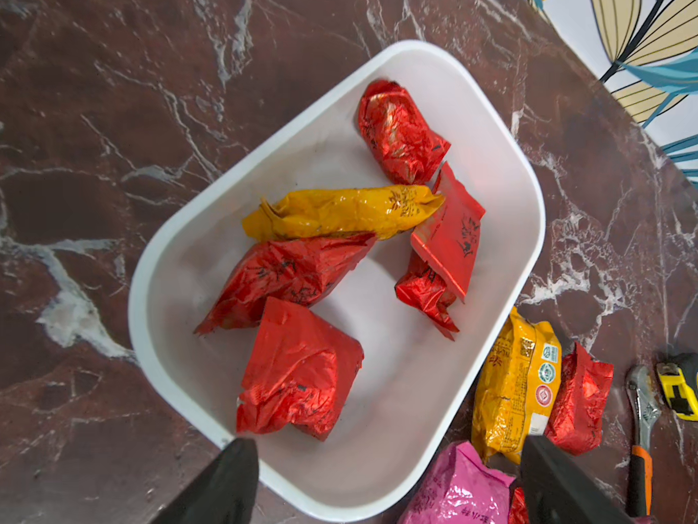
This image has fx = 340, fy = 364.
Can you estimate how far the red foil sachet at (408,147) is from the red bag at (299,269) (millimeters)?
approximately 125 millimeters
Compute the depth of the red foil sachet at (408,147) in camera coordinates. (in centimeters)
approximately 25.2 centimeters
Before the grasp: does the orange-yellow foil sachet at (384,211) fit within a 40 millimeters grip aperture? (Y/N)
Y
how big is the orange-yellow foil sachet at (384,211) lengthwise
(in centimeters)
approximately 11.5 centimeters
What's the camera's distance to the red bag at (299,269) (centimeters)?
approximately 17.9 centimeters
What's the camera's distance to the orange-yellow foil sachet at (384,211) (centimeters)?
approximately 18.9 centimeters
